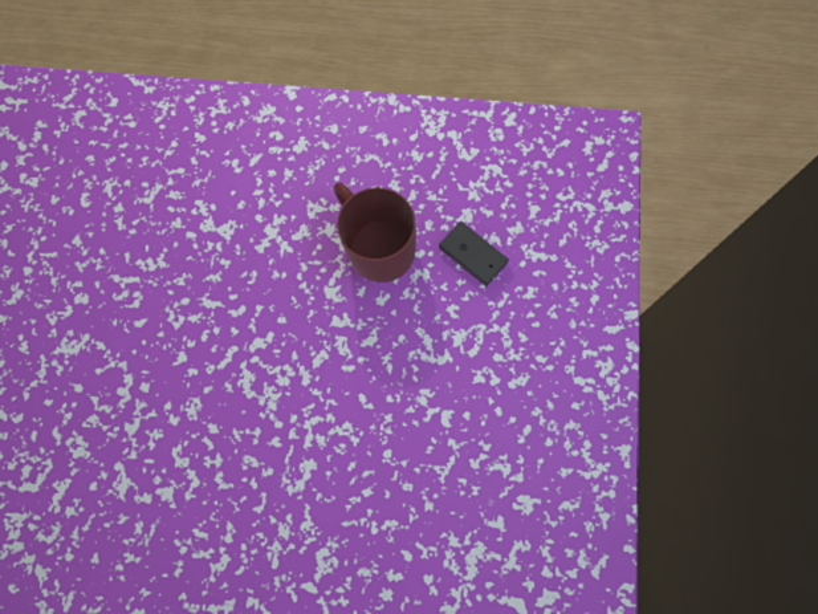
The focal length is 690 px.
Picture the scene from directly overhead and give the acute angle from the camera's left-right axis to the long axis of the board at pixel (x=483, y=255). 42 degrees
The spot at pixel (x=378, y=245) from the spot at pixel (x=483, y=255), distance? 0.109 m
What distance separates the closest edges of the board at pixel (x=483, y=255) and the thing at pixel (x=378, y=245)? 0.023 m
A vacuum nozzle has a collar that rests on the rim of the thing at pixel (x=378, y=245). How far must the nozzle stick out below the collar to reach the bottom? 0.073 m
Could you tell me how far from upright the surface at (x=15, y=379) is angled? 90 degrees
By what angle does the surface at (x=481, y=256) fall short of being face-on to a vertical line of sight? 0 degrees
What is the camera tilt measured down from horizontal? 74 degrees
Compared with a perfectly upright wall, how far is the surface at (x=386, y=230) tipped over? 90 degrees
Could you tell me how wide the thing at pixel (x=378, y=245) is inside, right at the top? 0.070 m
